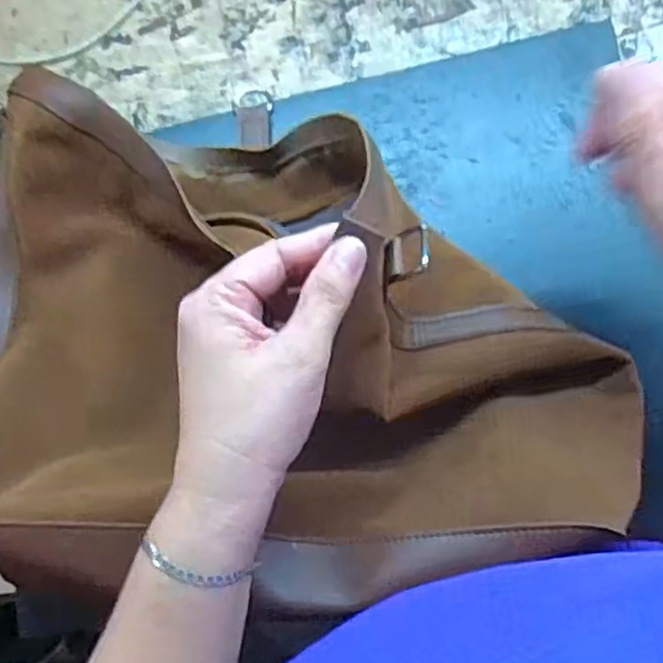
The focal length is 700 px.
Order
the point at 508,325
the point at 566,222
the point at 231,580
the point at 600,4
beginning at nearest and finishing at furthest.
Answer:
the point at 231,580 → the point at 508,325 → the point at 566,222 → the point at 600,4

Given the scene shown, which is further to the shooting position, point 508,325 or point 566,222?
point 566,222

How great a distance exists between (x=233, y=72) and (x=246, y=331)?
10.70 inches

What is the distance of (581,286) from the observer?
0.421 meters

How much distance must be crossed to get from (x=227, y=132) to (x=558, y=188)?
0.203m

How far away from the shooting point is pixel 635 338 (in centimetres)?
41.1

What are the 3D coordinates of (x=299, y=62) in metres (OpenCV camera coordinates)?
(-0.021, -0.174, 0.491)

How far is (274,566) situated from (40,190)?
258 millimetres

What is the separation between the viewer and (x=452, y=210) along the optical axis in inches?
16.90

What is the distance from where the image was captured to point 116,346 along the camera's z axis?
41.2cm

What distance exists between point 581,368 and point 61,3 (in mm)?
439

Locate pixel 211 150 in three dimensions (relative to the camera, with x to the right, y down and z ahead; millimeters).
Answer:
(-73, -108, 447)

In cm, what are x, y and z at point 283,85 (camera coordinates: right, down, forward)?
(-3.1, -15.8, 48.7)

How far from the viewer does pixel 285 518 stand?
33.7cm

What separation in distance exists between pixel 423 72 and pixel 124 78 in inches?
8.02

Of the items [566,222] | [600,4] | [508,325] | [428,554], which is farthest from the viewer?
[600,4]

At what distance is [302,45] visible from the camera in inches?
19.41

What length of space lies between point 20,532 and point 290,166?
247 mm

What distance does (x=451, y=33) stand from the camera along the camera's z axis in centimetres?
48.0

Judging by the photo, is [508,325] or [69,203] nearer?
[508,325]

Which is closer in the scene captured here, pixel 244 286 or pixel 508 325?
pixel 244 286

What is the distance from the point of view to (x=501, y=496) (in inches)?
13.06

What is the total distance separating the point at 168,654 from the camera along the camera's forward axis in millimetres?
252
